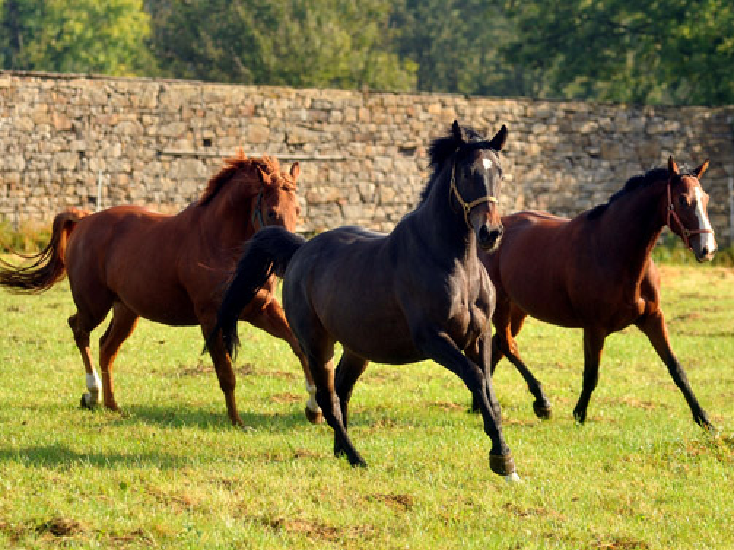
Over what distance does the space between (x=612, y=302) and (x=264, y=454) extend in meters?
3.82

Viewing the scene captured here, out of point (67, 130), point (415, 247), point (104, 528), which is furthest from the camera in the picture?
point (67, 130)

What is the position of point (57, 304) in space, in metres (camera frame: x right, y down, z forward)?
(-4.65, 0.44, 32.96)

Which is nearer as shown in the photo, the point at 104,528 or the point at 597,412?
the point at 104,528

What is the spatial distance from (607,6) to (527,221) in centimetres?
4270

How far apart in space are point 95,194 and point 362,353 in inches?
1162

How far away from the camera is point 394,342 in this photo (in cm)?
1466

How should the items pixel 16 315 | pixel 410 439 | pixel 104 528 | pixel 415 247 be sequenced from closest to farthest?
pixel 104 528 → pixel 415 247 → pixel 410 439 → pixel 16 315

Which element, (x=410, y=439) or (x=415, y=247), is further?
(x=410, y=439)

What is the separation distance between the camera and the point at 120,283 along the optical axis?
19.4m

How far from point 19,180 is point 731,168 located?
1763cm

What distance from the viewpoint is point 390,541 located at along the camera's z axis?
11.4 meters

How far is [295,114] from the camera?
46.7 meters

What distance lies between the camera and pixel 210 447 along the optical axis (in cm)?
1619

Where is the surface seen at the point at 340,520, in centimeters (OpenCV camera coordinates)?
(-15, 136, 1215)

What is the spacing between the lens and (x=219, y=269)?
1846 centimetres

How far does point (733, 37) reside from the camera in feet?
173

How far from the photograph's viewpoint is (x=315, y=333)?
1569cm

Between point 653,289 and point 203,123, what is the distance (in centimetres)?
2787

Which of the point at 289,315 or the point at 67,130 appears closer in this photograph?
the point at 289,315

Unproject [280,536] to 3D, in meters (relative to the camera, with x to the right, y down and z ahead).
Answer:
(-0.45, 1.38, 11.57)

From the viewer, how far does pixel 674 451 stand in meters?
15.5

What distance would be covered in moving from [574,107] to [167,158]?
34.6 ft
